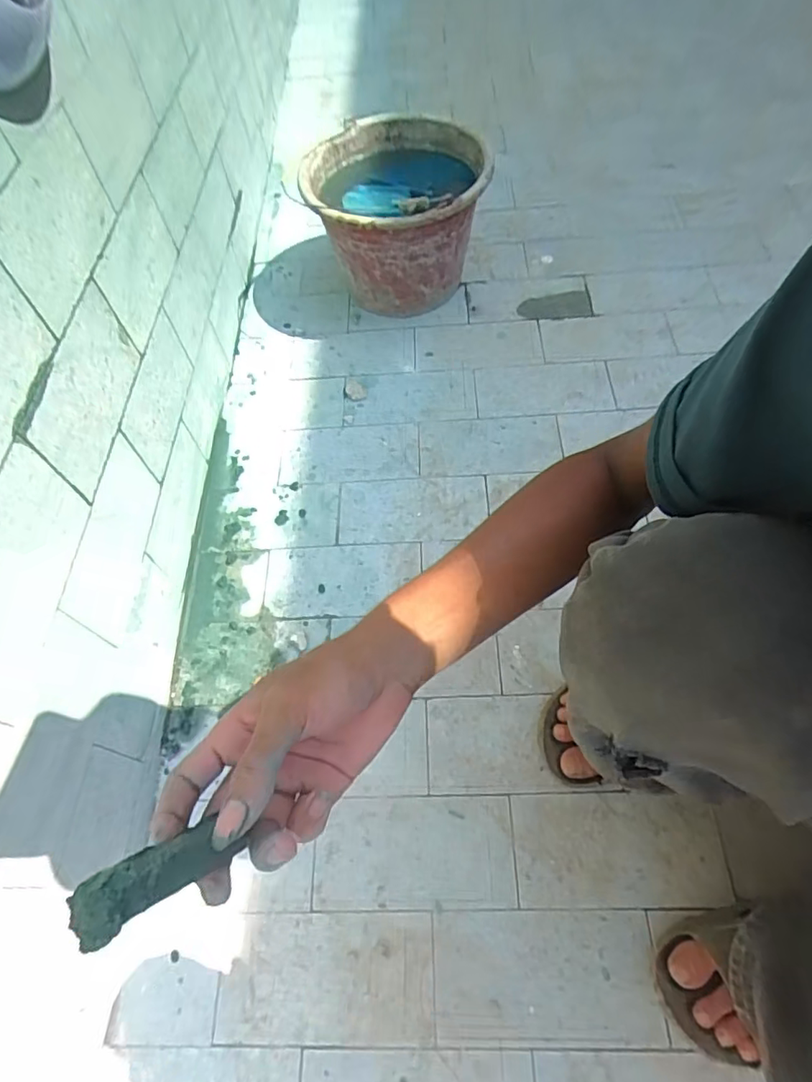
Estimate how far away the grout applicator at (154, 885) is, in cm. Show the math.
Edge pixels: (78, 944), (246, 834)
Physical size ≈ 8.4 cm
Size in pixels = √((246 - 78)² + (944 - 834)²) = 201 px
Focal length ≈ 560 px
Depth = focal length × physical size / size in pixels = 560 × 8.4 / 201 = 23.4 cm
